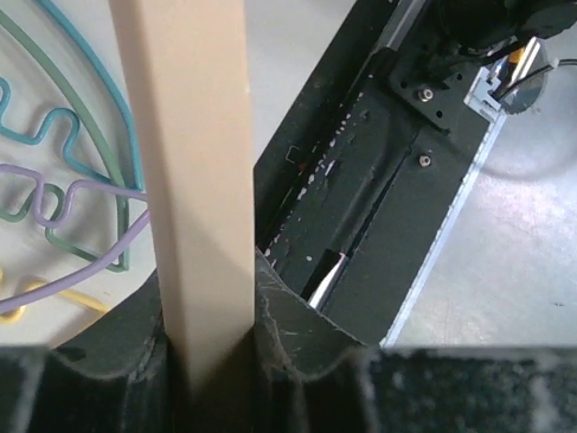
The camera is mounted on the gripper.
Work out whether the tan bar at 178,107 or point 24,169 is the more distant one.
Point 24,169
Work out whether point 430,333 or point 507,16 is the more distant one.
Point 430,333
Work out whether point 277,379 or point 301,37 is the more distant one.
Point 301,37
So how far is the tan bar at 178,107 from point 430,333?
0.410 m
